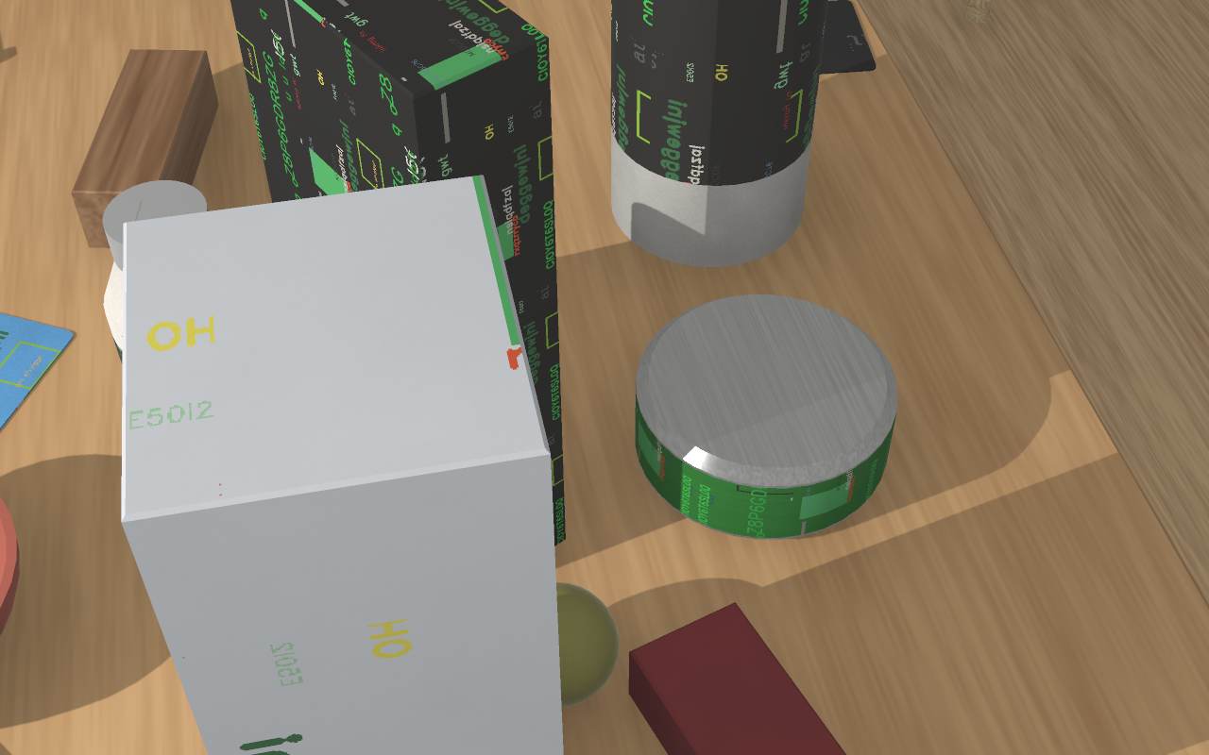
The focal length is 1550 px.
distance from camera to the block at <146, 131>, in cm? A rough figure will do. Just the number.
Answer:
60
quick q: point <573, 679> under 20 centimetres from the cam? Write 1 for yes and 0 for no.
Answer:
0
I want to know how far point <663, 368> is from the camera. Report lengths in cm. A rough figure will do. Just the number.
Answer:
50
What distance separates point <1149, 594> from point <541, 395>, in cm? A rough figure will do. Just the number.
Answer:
20
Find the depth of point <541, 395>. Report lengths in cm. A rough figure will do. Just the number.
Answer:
44
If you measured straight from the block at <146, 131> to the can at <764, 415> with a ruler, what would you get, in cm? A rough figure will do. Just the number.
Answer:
27
